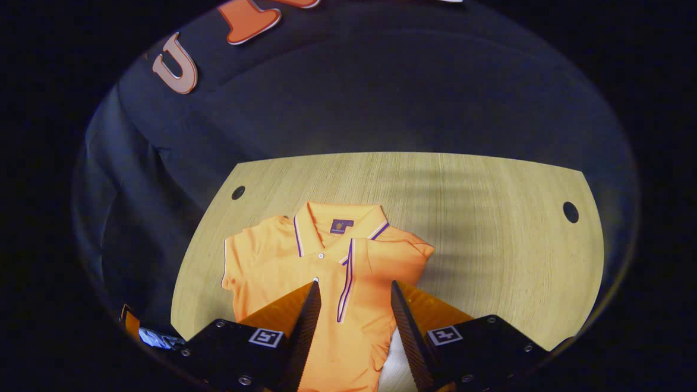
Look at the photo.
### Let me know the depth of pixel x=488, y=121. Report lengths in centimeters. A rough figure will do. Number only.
24

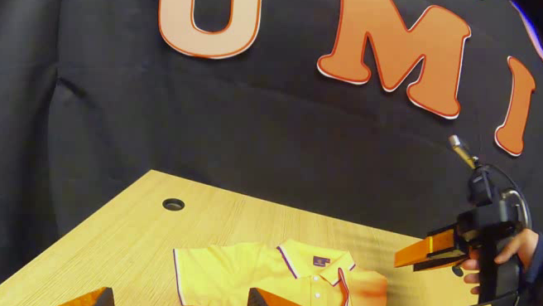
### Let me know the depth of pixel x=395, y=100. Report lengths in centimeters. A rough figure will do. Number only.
59

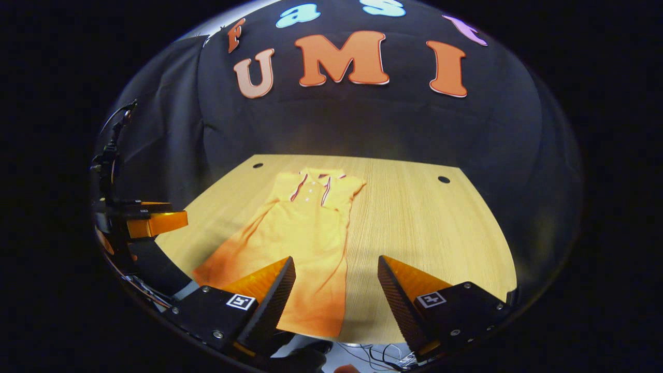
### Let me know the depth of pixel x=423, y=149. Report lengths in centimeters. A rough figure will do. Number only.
62

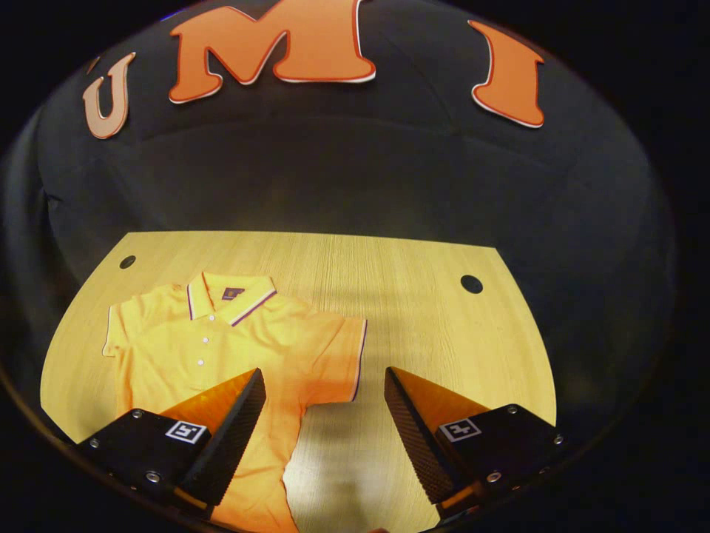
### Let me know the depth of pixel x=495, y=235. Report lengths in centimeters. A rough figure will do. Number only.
50

